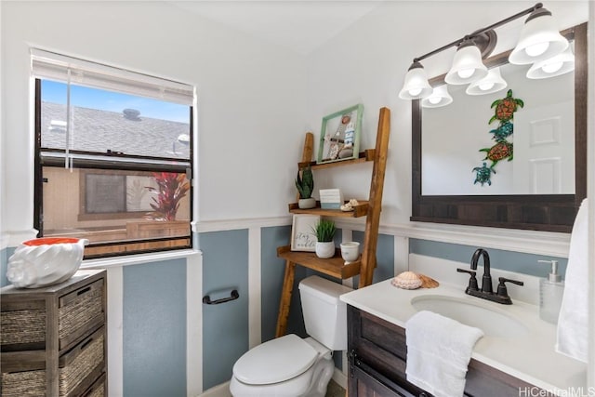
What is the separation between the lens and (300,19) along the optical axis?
1.59m

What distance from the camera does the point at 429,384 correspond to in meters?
0.75

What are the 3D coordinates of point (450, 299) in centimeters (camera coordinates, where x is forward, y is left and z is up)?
(106, -62, -41)

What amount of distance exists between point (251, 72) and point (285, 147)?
54cm

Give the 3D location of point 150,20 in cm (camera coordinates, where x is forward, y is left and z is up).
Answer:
(139, 79, 95)

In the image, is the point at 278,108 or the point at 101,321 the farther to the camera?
the point at 278,108

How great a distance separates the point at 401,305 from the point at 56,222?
159 centimetres

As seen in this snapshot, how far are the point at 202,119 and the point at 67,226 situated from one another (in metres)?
0.87

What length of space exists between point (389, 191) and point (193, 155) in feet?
3.82

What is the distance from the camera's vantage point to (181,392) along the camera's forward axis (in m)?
1.47

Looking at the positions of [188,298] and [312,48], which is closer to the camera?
[188,298]

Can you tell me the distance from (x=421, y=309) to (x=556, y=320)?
0.39 metres

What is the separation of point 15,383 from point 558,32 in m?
2.11

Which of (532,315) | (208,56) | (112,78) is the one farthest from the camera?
(208,56)

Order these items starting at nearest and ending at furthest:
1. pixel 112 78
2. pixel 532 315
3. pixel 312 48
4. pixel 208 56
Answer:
pixel 532 315
pixel 112 78
pixel 208 56
pixel 312 48

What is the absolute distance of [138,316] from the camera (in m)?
1.35

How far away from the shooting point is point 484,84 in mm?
1032

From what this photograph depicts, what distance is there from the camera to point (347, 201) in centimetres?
168

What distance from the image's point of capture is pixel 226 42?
165 cm

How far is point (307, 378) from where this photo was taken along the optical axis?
50.4 inches

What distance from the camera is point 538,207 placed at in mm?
930

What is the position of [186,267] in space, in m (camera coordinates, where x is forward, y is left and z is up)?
(1.49, 0.64, -0.39)

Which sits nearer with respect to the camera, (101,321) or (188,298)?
(101,321)
